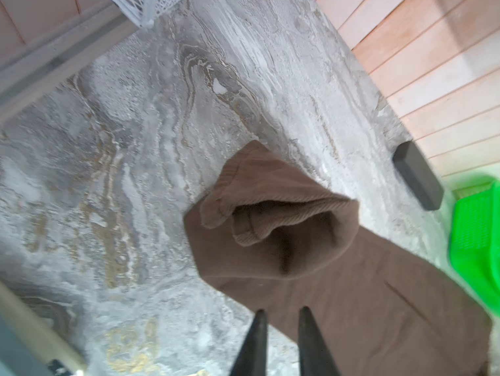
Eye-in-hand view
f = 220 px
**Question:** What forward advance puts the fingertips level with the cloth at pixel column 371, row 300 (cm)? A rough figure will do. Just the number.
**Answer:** 20

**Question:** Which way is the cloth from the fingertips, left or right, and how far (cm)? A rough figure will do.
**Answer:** right by 16

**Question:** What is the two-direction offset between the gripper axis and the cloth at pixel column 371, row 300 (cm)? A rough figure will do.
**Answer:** right by 16, down by 24

